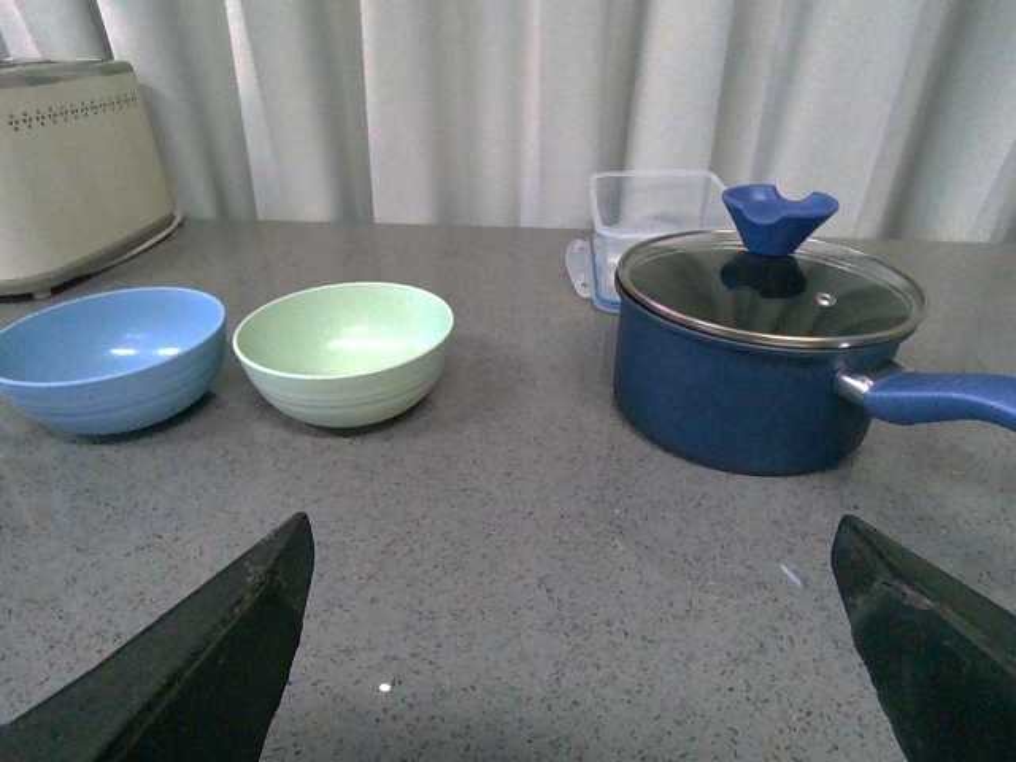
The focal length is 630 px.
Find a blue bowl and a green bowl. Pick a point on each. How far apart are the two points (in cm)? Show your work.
Blue bowl: at (115, 361), depth: about 43.3 cm
Green bowl: at (343, 353), depth: about 45.0 cm
Difference across the image: about 15.5 cm
Depth difference = 45.0 - 43.3 = 1.7 cm
Straight-line distance = sqrt(difference across the image^2 + depth difference^2) = sqrt(15.5^2 + 1.7^2) = 15.6 cm
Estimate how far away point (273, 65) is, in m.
0.685
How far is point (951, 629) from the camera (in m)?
0.076
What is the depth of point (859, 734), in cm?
22.8
